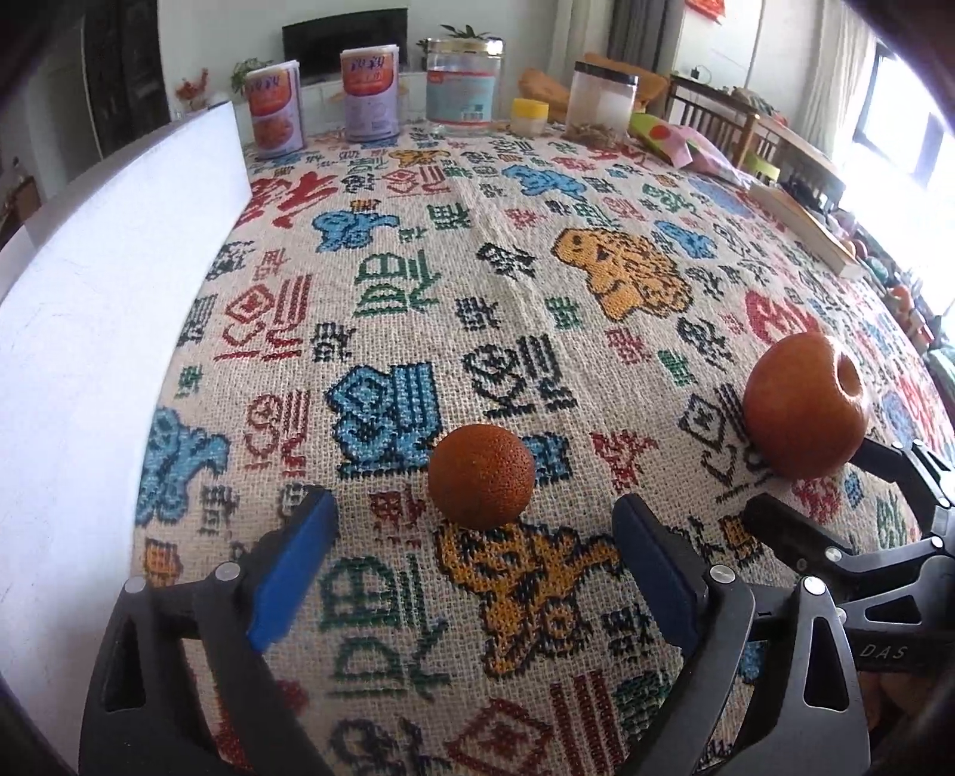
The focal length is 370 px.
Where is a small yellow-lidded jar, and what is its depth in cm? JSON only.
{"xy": [529, 117], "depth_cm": 35.6}
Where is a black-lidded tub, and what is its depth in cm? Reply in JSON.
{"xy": [601, 99], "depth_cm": 32.6}
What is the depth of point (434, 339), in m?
0.162
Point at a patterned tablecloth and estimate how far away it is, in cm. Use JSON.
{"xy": [417, 287], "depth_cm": 18.3}
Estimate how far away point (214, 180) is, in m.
0.180
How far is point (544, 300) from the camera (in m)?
0.180
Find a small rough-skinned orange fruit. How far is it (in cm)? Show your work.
Location: (480, 476)
Edge pixels: (428, 476), (534, 476)
Span in the image = 534 - 428 = 106 px
Actual span ≈ 3.1 cm
Distance = focal length · actual span / span in the image = 370 · 3.1 / 106 = 10.8 cm
